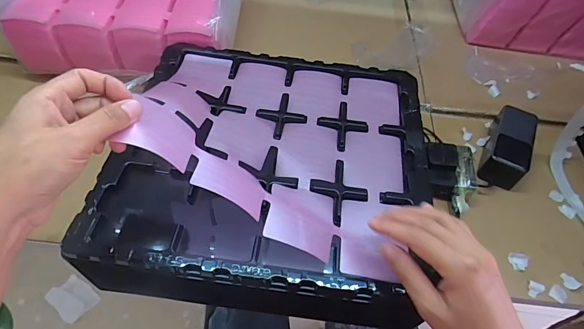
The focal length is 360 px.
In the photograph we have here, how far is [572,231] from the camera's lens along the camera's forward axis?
20.12 inches

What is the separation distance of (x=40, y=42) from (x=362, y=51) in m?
0.538

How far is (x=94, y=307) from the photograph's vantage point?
108.1 cm

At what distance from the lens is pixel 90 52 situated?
56.2cm

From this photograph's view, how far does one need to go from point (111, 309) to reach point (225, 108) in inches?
35.72

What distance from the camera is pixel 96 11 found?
1.815 feet

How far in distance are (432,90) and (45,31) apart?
2.066 ft

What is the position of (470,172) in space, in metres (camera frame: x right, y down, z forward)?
(0.252, 0.012, 0.513)

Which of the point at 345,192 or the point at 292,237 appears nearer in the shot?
the point at 292,237

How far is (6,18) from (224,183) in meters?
0.456

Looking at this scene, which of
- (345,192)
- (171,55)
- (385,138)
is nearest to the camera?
(345,192)

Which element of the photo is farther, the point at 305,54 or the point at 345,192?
the point at 305,54

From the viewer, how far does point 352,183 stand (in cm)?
42.8

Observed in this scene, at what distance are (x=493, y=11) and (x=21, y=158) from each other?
763 mm

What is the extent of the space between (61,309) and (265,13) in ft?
3.316

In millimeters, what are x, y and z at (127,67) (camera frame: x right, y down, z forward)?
(-270, -158, 594)

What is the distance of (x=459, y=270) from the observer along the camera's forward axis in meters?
0.281

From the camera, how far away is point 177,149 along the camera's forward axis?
0.323 meters

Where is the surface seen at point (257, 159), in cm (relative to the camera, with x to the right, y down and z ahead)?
(-4.0, -0.6, 42.5)

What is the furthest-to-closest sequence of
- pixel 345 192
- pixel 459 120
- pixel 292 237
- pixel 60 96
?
pixel 459 120 → pixel 345 192 → pixel 292 237 → pixel 60 96

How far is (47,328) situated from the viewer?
103.3 centimetres

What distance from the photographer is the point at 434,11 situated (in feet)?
2.616
